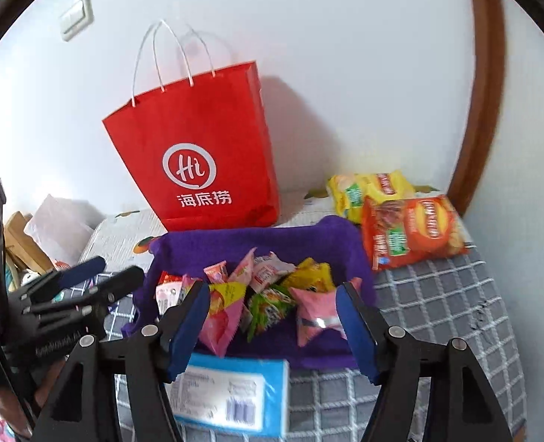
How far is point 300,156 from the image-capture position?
1.462 feet

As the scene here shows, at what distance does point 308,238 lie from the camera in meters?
0.364

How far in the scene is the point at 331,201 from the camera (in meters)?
0.453

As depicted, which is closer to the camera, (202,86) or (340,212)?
(202,86)

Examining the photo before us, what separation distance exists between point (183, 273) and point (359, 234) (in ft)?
0.975

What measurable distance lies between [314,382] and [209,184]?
316 millimetres

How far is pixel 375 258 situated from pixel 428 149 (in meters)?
0.323

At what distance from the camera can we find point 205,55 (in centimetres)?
29.8

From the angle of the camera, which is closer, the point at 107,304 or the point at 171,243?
the point at 107,304

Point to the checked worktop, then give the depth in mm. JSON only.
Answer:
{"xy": [437, 308], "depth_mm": 258}

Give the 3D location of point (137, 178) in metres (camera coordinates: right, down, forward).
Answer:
(-0.224, -0.071, 0.333)

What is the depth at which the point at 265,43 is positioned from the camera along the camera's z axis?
0.956ft

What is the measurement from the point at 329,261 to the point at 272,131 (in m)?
0.255

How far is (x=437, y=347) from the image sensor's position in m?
0.062

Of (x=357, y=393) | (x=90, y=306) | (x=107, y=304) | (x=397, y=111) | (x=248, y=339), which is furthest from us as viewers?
(x=397, y=111)

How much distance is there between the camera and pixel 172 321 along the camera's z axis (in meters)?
0.079

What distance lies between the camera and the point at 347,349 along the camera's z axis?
246mm

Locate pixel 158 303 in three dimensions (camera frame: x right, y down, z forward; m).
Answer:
(-0.170, 0.122, 0.298)
